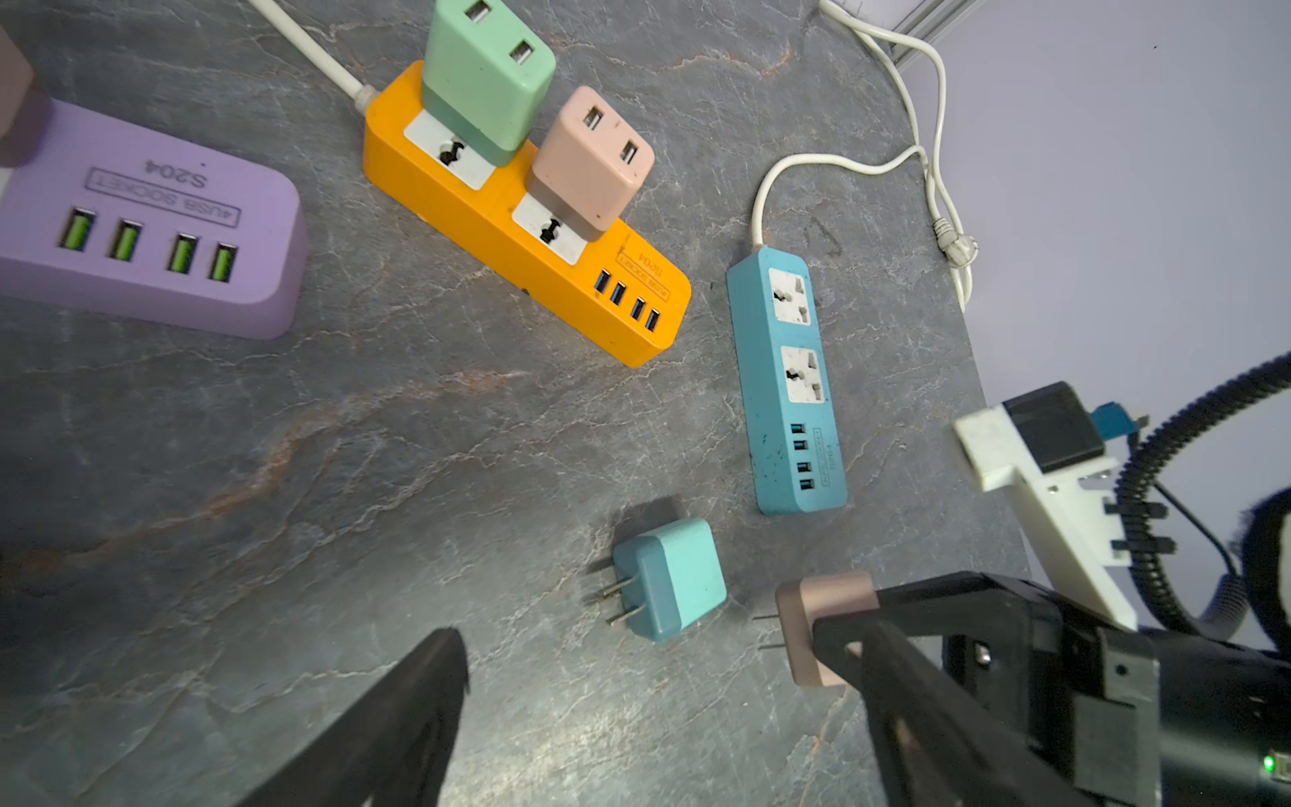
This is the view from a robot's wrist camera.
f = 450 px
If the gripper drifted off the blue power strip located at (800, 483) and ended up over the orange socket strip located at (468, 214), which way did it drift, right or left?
Left
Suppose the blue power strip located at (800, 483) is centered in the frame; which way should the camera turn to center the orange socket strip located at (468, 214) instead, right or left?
Left
